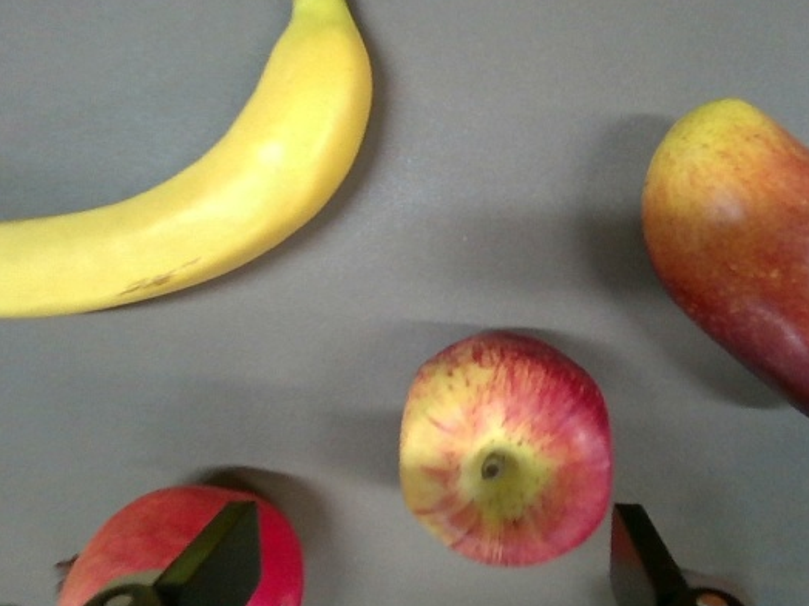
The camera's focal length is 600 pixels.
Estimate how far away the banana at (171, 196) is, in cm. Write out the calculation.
True span ~ 14.9 cm
Edge pixels: (38, 315), (357, 30)
Span in the image = sqrt((357 - 38)**2 + (315 - 30)**2) = 428 px
Depth = focal length * true span / span in the image = 600 * 14.9 / 428 = 20.9 cm
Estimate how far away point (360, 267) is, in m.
0.231
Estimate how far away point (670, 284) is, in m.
0.194
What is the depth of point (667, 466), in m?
0.235
